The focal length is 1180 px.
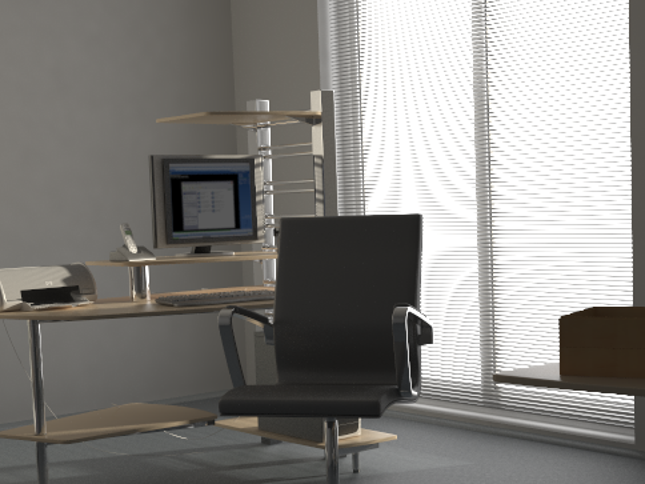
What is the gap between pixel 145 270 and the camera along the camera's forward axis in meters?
4.67

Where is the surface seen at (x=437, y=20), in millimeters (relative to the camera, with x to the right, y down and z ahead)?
(571, -1089, 5889)

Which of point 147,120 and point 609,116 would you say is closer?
point 609,116

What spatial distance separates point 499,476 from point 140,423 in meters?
1.41

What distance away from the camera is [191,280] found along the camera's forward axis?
6.78m

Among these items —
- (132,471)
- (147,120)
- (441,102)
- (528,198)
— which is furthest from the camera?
(147,120)

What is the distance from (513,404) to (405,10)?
208cm

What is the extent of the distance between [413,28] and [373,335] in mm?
2645

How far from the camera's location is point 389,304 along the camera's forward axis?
12.4 feet

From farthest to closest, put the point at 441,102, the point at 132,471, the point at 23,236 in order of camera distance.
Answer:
the point at 23,236, the point at 441,102, the point at 132,471

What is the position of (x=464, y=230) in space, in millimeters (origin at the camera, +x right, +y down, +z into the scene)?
(679, -57, 5635)

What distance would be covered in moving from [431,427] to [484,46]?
183cm

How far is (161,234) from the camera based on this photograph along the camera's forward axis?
482 cm

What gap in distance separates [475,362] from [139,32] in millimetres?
2585

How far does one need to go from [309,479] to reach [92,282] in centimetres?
116

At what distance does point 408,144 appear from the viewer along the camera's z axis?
6.09m

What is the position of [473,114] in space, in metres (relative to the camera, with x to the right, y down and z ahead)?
(0.71, -0.60, 5.56)

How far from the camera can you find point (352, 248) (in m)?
3.88

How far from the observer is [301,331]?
12.6 ft

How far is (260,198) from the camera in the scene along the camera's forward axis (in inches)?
200

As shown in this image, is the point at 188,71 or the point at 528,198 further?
the point at 188,71

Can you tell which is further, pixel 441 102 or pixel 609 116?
pixel 441 102

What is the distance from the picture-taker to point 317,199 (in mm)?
5020
